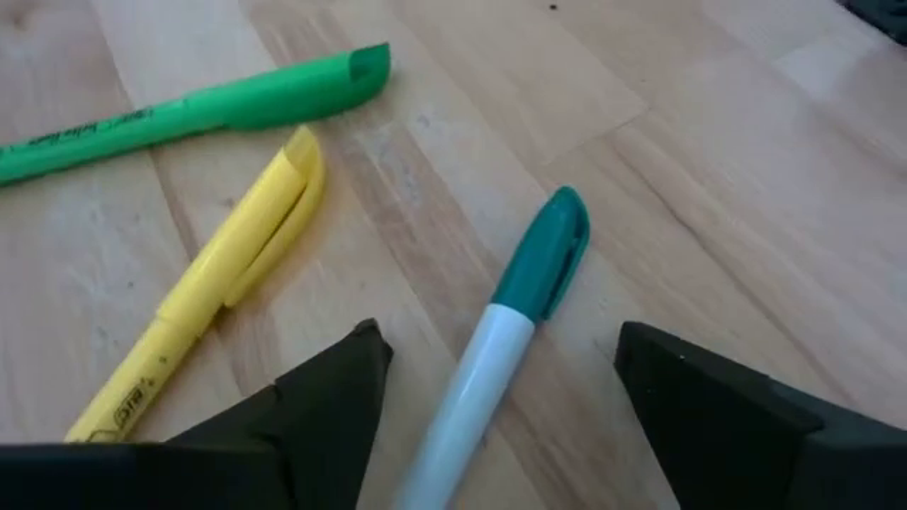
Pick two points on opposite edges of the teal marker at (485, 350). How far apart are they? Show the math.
Physical size ≈ 1.2 cm
Endpoints: (469, 342), (517, 366)
Size in the image = √((517 − 469)² + (366 − 342)²) = 54 px
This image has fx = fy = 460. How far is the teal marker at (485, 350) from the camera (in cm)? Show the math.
Depth = focal length × physical size / size in the image = 460 × 1.2 / 54 = 10.2 cm
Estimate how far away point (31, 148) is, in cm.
13.7
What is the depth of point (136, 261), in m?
0.131
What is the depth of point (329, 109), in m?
0.143
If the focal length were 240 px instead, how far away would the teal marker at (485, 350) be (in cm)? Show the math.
Depth = focal length × physical size / size in the image = 240 × 1.2 / 54 = 5.3 cm
